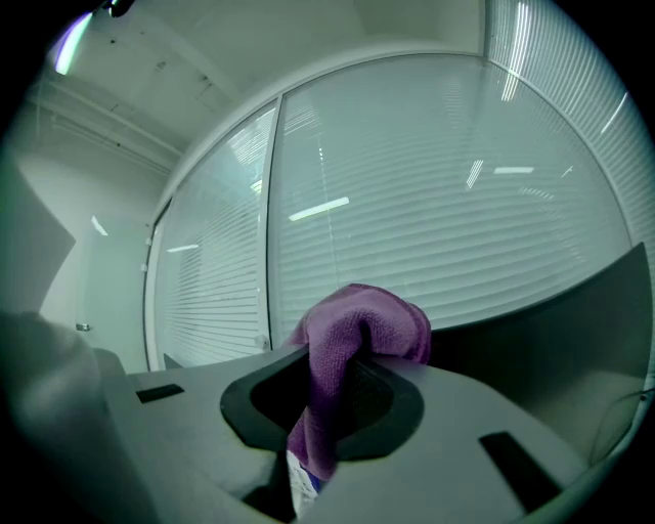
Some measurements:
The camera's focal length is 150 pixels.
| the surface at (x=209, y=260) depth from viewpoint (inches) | 19.5 |
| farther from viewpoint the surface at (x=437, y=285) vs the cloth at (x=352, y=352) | surface at (x=437, y=285) |
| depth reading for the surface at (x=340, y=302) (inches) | 3.8 |
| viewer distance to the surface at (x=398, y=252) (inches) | 10.5 |
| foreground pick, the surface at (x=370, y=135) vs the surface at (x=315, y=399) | surface at (x=315, y=399) |
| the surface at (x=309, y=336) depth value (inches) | 3.5 |
